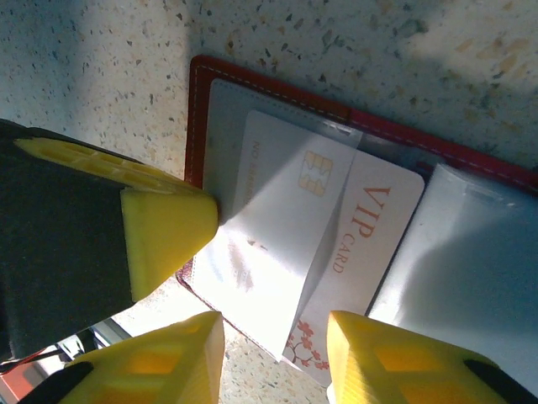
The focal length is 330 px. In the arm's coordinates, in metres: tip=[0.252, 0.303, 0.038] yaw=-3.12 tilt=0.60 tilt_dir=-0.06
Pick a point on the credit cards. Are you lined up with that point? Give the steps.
Credit cards: pixel (286, 219)
Spot straight below the gripper: (309, 289)
Gap right in the picture: about -0.010 m
Gap up in the picture: about 0.023 m
Picture right, in the arm's axes = (cos(yaw), sin(yaw)) = (cos(-3.12), sin(-3.12)) = (-1.000, -0.022)
Picture up, in the arm's axes = (-sin(yaw), cos(yaw)) = (0.022, -1.000)
Move = gap right * picture right + gap up * picture up = -0.010 * (-1.000, -0.022) + 0.023 * (0.022, -1.000) = (0.011, -0.023) m
New position = tip + move = (0.252, 0.303) + (0.011, -0.023) = (0.263, 0.280) m
Length of the move = sqrt(0.011^2 + (-0.023)^2) = 0.025 m
Lined up (within 0.02 m)? 0.025 >= 0.02, so no
